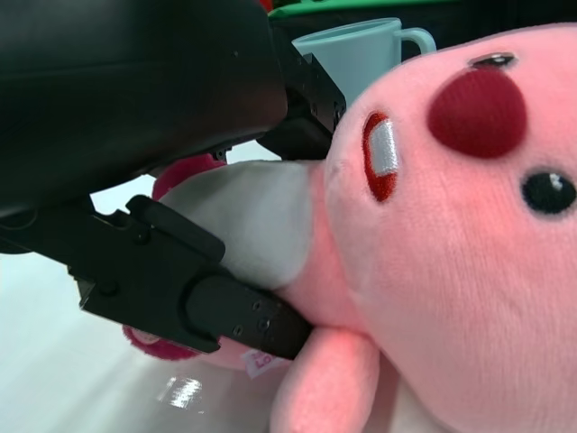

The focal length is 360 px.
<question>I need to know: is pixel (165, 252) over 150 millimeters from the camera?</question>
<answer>No.</answer>
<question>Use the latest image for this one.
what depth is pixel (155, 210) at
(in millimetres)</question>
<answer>85</answer>
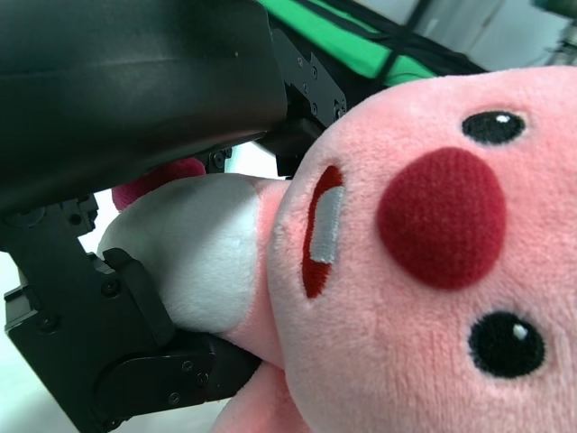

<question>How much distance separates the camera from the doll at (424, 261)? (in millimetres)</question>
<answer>65</answer>
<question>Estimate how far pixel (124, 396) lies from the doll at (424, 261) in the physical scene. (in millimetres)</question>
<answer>76</answer>
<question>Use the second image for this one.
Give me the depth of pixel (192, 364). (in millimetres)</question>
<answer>89</answer>
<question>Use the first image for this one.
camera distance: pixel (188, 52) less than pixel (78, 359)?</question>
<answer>Yes.</answer>
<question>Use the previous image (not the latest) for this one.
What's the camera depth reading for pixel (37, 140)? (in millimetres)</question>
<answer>54</answer>
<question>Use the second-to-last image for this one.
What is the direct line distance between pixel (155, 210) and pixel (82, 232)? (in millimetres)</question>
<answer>17</answer>
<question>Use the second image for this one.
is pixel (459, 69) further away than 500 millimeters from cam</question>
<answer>Yes.</answer>
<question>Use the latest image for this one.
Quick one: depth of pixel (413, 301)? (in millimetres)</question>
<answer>66</answer>
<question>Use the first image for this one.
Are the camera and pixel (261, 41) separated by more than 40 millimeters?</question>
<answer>Yes.</answer>
